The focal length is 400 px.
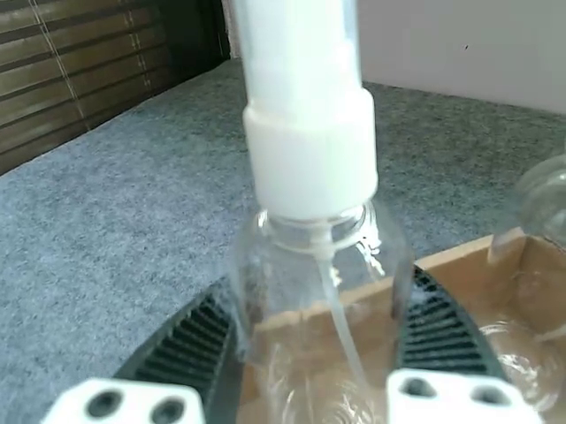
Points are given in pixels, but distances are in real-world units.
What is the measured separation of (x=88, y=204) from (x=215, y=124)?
12.9cm

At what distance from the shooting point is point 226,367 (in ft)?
0.317

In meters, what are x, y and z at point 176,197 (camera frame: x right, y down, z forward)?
(-0.075, -0.010, 0.282)

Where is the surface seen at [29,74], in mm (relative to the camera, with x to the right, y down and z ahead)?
(-228, -124, 361)

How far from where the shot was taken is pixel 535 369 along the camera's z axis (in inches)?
6.35

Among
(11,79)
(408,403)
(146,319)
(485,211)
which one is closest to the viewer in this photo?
(408,403)

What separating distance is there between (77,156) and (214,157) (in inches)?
4.86

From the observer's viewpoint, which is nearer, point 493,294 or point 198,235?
point 493,294

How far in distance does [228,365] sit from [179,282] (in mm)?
130

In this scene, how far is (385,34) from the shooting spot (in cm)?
33.7

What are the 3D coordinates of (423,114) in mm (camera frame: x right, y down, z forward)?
(115, -80, 328)

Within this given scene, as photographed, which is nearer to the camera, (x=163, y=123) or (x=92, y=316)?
(x=92, y=316)

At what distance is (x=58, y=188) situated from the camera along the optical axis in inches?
12.13

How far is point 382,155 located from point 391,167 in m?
0.016

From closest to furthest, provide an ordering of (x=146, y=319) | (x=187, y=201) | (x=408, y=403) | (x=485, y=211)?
(x=408, y=403) < (x=146, y=319) < (x=485, y=211) < (x=187, y=201)

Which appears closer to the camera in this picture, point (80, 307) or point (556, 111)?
point (80, 307)

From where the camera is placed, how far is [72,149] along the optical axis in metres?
0.354

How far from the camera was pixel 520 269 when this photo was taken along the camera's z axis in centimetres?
17.0

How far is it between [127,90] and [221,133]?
0.530 feet

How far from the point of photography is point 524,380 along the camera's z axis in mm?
159

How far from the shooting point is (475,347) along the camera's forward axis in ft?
0.284

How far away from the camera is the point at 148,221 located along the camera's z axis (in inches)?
10.45

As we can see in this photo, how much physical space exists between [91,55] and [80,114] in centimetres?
5.9
